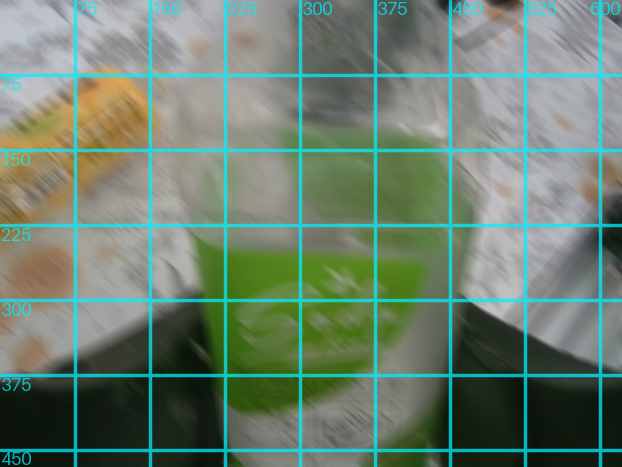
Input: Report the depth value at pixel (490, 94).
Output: 518 mm
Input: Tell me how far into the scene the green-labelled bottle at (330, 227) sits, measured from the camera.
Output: 77 mm
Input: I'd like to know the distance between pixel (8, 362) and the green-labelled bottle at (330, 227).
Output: 318 mm
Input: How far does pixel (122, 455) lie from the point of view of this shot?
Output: 64 mm
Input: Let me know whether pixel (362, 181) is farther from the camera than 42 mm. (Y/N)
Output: Y
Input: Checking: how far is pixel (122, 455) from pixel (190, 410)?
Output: 26 mm
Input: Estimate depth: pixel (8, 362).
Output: 314 mm
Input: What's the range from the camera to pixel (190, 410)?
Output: 89 mm
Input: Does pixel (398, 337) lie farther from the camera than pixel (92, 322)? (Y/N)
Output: N
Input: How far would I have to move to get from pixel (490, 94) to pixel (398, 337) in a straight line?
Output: 500 mm
